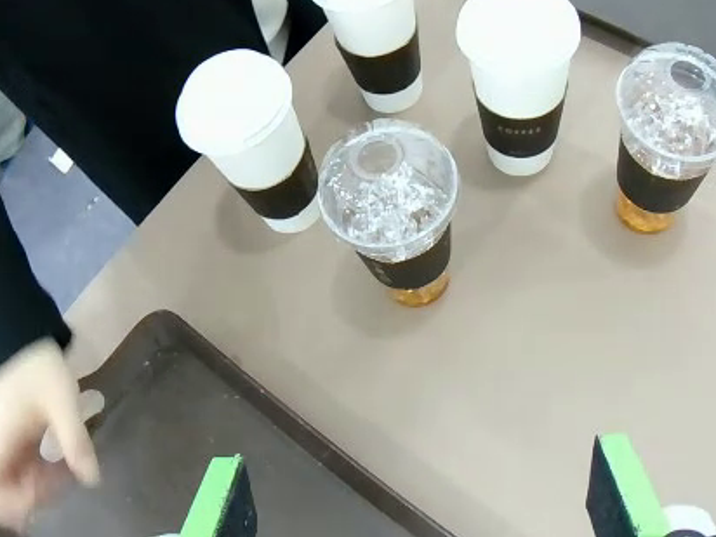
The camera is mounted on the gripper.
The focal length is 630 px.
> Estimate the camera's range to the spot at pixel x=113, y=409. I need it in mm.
538 mm.
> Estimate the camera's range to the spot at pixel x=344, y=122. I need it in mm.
618 mm.
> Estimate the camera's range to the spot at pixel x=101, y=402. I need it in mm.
540 mm.
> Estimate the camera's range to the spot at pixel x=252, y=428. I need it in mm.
505 mm.
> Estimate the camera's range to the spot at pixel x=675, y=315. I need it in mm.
473 mm.
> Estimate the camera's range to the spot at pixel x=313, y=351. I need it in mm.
526 mm.
